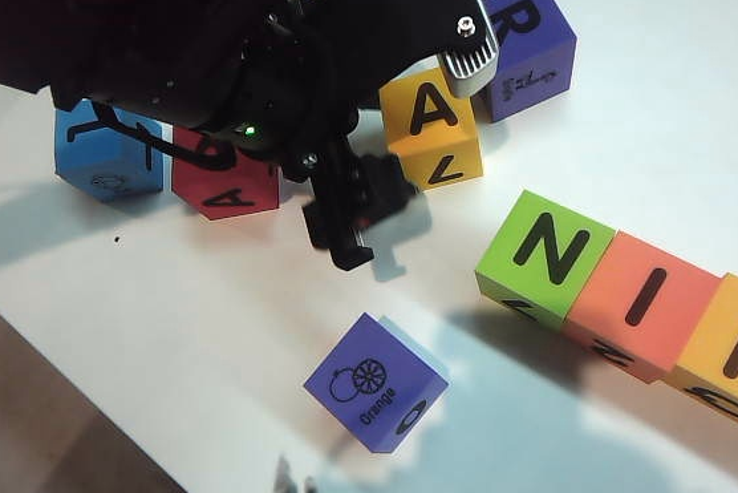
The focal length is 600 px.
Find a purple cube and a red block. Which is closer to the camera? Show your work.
Purple cube: at (372, 383), depth ≈ 31.7 cm
Red block: at (246, 189), depth ≈ 38.7 cm
Comparison: 31.7 < 38.7
Answer: purple cube
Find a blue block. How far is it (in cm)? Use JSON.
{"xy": [101, 162], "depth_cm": 40.5}
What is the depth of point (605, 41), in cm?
39.1
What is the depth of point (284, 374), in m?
0.385
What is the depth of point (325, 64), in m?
0.266
